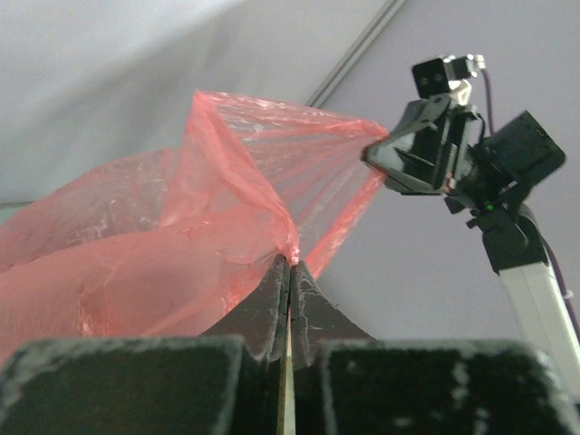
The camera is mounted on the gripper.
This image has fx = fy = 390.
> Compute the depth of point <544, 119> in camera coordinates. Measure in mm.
Point <544, 119> sits about 736 mm away.
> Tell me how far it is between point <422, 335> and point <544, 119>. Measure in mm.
About 526 mm apart.
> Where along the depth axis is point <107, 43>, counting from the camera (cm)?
I'd estimate 54.9 cm.
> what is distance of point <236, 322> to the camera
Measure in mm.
Roughly 85 mm.
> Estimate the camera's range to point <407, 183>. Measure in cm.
I'd estimate 38.1 cm.
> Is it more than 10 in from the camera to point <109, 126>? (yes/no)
Yes.
